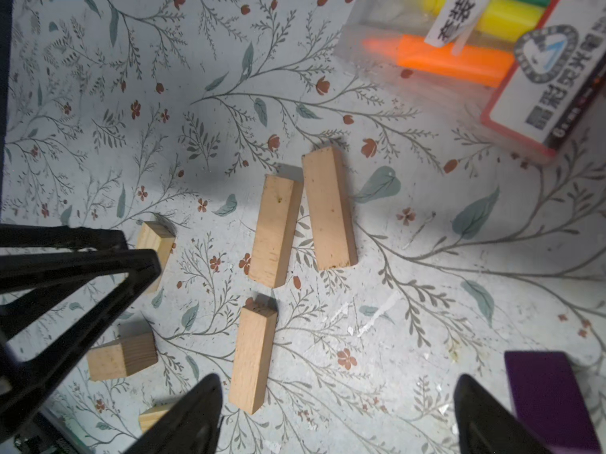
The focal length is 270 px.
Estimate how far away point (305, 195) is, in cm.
20.1
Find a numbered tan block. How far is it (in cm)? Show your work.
Pixel: (123, 357)
Edge pixels: (88, 364), (155, 350)
Size in the image = √((155 - 88)² + (364 - 350)²) = 68 px
Real size ≈ 6.4 cm
Distance = focal length · real size / size in the image = 270 · 6.4 / 68 = 25.4 cm
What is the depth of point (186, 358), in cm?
25.4
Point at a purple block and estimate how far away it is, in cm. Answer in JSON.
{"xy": [547, 398], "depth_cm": 13.2}
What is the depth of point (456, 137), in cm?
16.0
